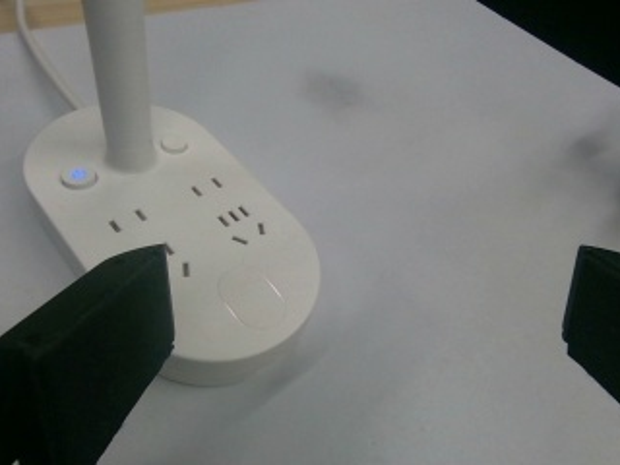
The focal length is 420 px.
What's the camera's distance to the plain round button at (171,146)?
The camera is 0.237 metres from the plain round button at (171,146).

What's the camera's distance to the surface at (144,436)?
The camera is 0.180 metres from the surface at (144,436).

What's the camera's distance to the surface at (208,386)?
The camera is 0.193 metres from the surface at (208,386).

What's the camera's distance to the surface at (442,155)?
The camera is 0.348 metres from the surface at (442,155).

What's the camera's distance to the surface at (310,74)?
The camera is 0.378 metres from the surface at (310,74).

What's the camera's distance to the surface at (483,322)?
The camera is 0.252 metres from the surface at (483,322).

